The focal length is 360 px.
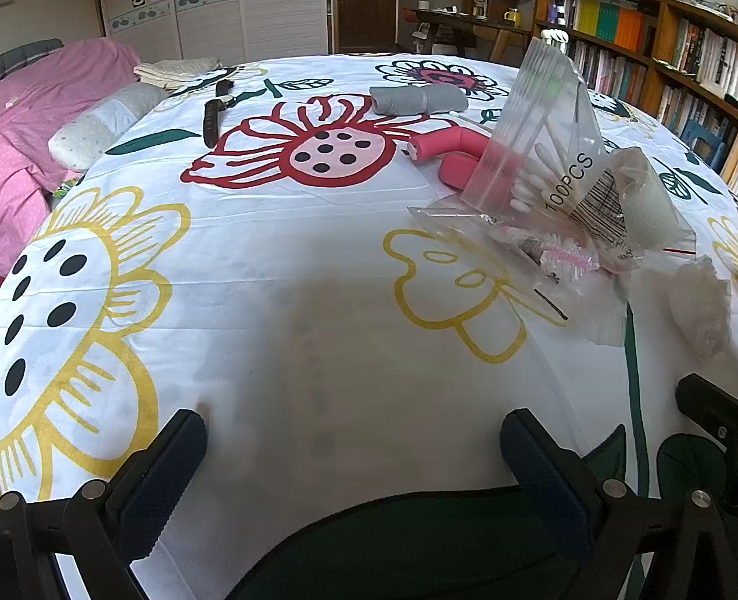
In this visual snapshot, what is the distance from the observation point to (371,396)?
0.385 ft

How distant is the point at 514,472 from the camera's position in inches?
3.70

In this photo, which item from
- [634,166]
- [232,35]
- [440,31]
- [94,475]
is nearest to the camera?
[94,475]

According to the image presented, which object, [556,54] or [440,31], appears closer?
[556,54]

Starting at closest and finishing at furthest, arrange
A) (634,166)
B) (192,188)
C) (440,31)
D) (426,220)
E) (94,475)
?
1. (94,475)
2. (634,166)
3. (426,220)
4. (192,188)
5. (440,31)

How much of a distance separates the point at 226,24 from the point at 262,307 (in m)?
3.643

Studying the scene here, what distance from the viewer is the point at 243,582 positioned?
0.075m

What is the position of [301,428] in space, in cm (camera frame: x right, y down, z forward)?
(-2.1, 4.1, 10.9)

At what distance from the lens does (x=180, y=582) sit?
0.234 ft

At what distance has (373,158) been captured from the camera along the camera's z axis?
0.215 meters

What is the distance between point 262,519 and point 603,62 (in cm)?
165.7

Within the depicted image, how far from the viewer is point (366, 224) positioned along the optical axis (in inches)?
6.82

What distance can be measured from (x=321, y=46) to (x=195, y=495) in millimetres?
3635

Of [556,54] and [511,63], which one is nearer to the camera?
[556,54]

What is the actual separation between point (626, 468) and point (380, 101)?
27.6 centimetres

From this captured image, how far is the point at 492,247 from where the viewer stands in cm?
16.5

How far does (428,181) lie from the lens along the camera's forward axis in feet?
0.656

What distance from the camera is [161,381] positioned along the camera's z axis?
4.56 inches

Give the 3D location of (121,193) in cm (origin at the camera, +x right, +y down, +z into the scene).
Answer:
(-17.2, -7.6, 20.0)

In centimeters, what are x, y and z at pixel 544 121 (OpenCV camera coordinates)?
(6.9, -7.0, 11.6)

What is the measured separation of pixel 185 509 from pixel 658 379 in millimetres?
193

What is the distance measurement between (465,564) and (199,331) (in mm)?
126

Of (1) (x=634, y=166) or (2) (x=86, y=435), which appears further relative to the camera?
(1) (x=634, y=166)
